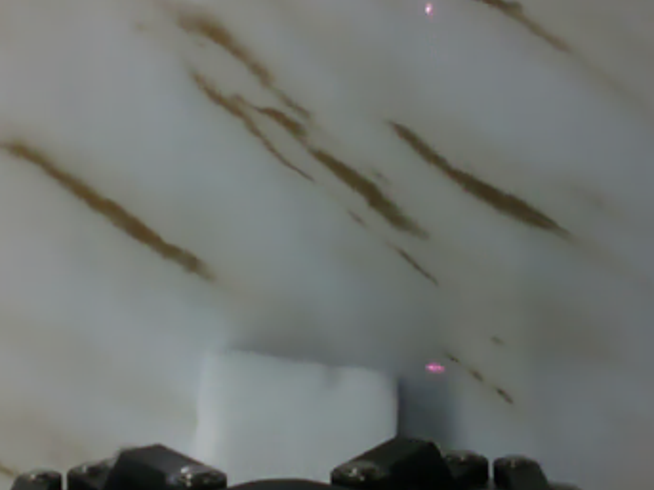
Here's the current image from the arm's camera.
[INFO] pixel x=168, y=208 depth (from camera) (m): 0.31
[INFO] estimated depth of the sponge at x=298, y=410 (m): 0.28
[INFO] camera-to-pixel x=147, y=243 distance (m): 0.31
